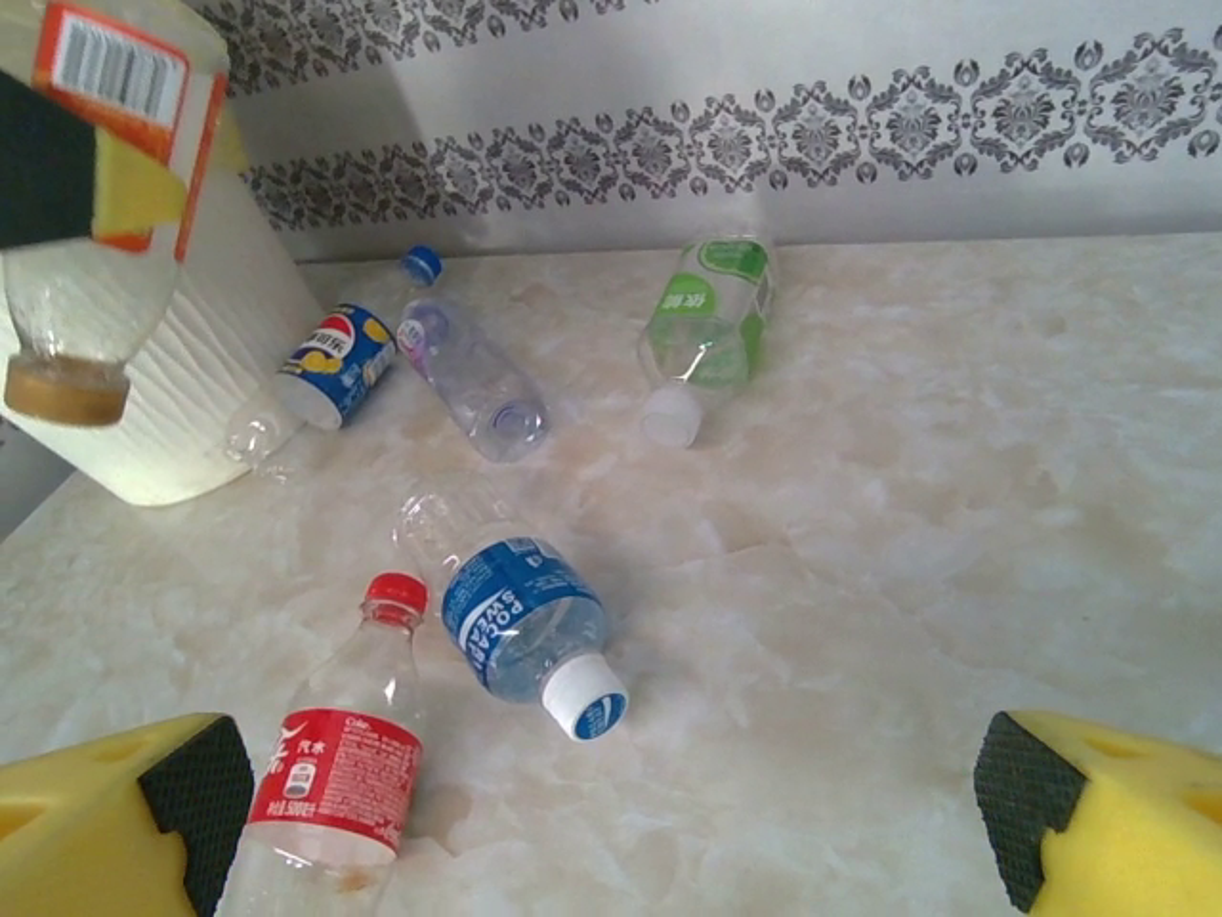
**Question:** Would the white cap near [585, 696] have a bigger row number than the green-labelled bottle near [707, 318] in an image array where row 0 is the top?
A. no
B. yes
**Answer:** B. yes

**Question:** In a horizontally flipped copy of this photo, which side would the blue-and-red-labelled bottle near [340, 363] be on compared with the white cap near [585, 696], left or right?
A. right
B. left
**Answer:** A. right

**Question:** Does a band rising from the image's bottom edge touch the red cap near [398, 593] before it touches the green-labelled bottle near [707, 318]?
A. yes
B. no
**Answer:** A. yes

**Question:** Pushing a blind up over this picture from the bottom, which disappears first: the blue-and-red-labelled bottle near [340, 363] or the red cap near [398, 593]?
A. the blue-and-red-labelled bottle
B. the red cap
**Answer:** B. the red cap

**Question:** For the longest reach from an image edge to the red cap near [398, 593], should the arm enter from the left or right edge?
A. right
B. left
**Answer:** A. right

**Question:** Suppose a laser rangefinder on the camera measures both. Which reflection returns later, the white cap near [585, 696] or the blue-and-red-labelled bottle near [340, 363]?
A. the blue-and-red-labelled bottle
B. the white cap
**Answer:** A. the blue-and-red-labelled bottle

